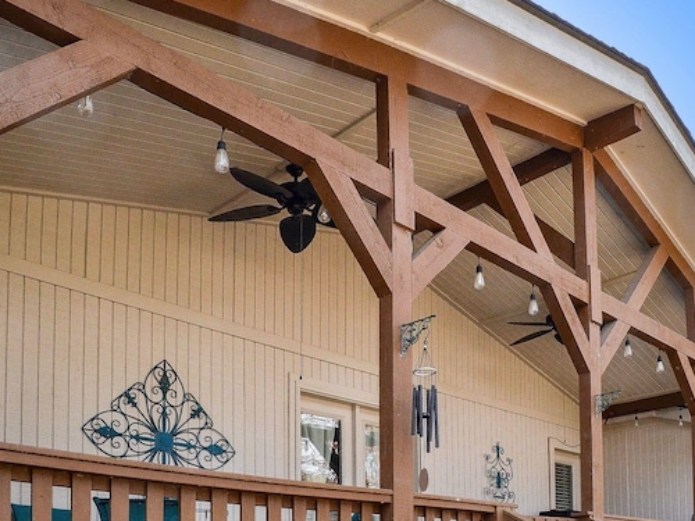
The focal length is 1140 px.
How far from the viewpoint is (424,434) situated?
263 inches

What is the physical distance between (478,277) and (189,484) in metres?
5.03

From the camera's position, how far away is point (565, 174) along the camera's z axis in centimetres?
902

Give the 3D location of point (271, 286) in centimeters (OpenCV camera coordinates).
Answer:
(-65, 23, 970)

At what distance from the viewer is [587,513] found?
7.84 m

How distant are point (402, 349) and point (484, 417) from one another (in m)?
5.88

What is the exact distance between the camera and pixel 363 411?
10.5 meters

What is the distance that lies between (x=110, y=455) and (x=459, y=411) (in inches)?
174

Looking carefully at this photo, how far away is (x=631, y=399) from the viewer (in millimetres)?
12720

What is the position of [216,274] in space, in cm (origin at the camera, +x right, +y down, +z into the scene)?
(-106, 11, 921)

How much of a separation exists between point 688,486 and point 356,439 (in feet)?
15.1

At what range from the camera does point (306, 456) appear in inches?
387

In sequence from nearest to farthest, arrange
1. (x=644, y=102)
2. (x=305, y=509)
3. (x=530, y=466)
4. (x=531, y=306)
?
1. (x=305, y=509)
2. (x=644, y=102)
3. (x=531, y=306)
4. (x=530, y=466)

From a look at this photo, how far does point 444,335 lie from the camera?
11.5 metres

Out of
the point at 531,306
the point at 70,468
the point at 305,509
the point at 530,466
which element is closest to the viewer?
the point at 70,468

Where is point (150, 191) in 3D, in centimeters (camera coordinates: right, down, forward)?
(-146, -52, 845)

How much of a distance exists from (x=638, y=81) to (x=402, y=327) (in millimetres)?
2846

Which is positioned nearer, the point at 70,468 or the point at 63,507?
the point at 70,468

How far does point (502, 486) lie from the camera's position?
12035mm

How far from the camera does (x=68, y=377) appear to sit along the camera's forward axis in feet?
26.3

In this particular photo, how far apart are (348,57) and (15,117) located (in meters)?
2.25

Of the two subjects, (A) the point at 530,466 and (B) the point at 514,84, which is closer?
(B) the point at 514,84
